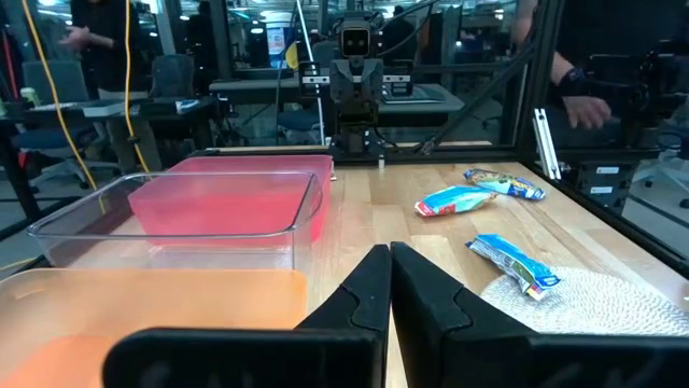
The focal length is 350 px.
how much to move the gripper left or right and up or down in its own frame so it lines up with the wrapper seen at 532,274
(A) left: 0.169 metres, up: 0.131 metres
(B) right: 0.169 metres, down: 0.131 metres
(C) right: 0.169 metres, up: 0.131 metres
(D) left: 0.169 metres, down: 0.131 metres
B
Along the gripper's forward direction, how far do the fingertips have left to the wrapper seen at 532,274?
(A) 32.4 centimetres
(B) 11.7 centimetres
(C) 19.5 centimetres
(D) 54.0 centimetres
C
